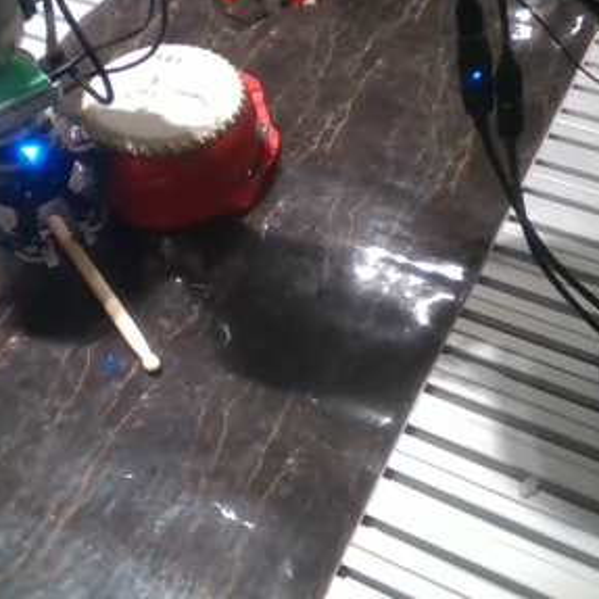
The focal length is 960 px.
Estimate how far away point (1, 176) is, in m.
0.84
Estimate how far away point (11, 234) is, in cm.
91.4
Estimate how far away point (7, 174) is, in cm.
84.2
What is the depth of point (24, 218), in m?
0.89
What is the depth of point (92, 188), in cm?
92.8
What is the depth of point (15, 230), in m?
0.92
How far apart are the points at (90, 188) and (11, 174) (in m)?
0.10
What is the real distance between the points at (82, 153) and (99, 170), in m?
0.02
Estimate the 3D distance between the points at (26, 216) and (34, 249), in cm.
5.1
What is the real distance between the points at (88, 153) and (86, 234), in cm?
9.0
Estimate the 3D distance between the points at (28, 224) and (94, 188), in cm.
7.2
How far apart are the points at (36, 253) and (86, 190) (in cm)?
7.8
